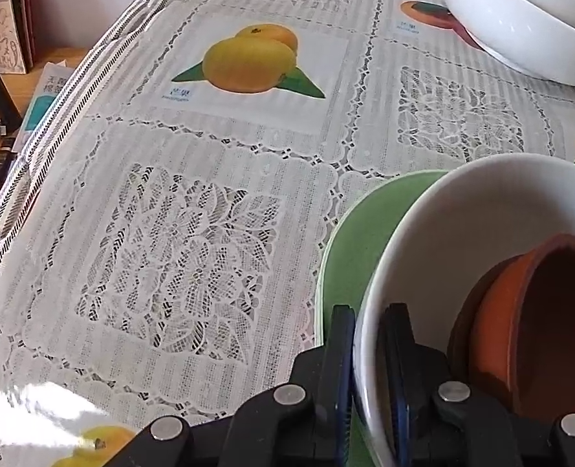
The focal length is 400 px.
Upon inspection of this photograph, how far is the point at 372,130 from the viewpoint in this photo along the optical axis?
0.202 meters

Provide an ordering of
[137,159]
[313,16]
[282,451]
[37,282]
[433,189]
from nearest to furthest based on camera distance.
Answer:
[282,451] → [433,189] → [37,282] → [137,159] → [313,16]

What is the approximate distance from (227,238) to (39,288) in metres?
0.092

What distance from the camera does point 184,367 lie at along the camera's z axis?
0.472 ft

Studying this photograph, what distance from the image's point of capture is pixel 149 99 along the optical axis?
0.204 m

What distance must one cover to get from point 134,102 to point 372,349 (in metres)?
0.186

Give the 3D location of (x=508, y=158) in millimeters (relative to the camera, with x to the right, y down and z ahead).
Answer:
(65, -22, 104)

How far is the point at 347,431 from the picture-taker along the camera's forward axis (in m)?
0.074

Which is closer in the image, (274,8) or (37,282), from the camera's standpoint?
(37,282)

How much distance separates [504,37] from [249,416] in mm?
254

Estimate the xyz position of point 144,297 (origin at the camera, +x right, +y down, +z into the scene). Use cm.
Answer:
(-5.9, 2.6, 15.5)

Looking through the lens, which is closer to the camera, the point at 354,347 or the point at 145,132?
the point at 354,347

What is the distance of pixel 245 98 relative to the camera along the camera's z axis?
0.206 meters

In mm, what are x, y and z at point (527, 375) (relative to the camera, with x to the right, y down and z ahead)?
(71, 45, 100)

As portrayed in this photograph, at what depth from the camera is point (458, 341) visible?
0.092 m

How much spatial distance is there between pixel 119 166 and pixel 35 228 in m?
0.053

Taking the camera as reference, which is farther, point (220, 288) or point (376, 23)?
point (376, 23)

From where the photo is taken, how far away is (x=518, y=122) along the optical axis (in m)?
0.214

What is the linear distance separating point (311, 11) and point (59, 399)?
272 millimetres

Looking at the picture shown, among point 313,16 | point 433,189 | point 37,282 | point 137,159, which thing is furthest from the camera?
point 313,16

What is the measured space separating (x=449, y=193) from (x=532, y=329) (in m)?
0.053

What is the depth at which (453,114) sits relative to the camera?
0.213 metres

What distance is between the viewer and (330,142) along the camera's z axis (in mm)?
196
